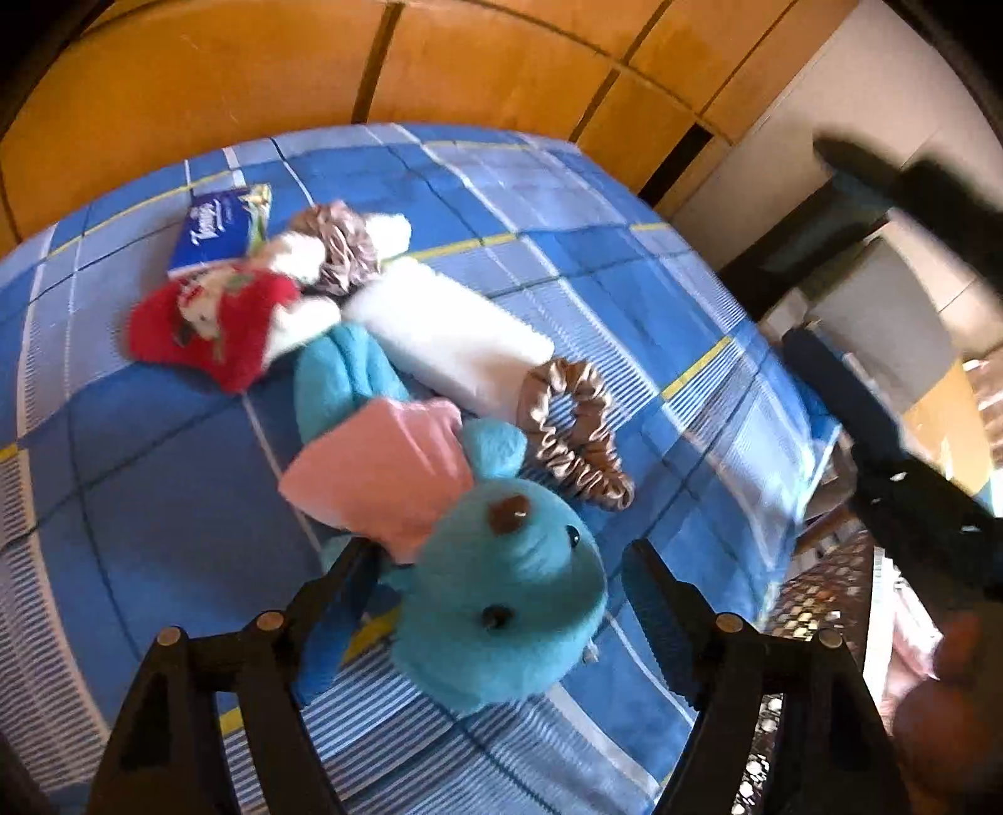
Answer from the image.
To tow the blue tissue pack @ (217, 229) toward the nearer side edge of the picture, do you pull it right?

no

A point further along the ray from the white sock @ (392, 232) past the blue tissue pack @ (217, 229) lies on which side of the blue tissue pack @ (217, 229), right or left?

left

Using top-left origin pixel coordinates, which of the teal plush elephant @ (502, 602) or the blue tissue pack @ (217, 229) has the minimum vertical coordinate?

the blue tissue pack

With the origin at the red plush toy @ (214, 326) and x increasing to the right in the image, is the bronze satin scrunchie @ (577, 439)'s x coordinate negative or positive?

positive

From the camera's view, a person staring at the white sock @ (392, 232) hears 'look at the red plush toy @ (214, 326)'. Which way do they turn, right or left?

left

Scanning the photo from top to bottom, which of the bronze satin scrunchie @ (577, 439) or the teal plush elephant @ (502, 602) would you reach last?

the teal plush elephant

